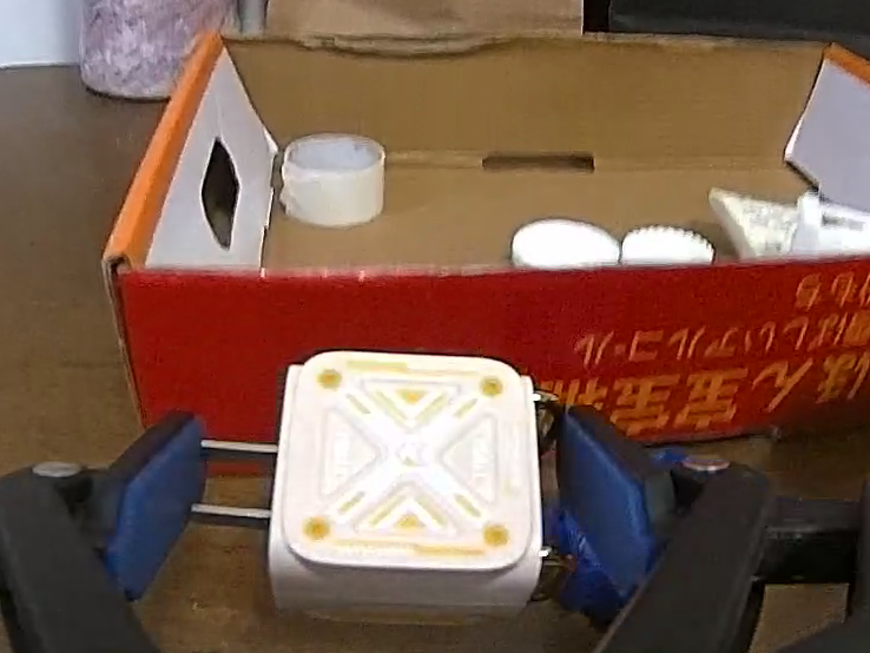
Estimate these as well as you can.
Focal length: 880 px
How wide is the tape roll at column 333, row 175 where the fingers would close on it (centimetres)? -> 4.4
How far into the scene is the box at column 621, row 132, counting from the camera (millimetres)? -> 448
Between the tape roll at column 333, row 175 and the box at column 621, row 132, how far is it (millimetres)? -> 165
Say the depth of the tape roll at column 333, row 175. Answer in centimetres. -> 37.7
